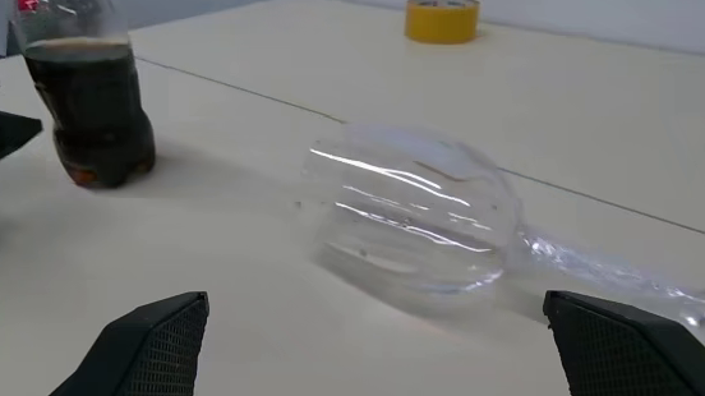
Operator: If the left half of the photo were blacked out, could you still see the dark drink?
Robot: No.
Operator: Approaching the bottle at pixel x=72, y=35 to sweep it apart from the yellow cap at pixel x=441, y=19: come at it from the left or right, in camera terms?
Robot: Right.
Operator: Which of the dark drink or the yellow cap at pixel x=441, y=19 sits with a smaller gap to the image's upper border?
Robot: The yellow cap.
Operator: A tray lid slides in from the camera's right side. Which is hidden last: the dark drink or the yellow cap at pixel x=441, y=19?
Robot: The dark drink.
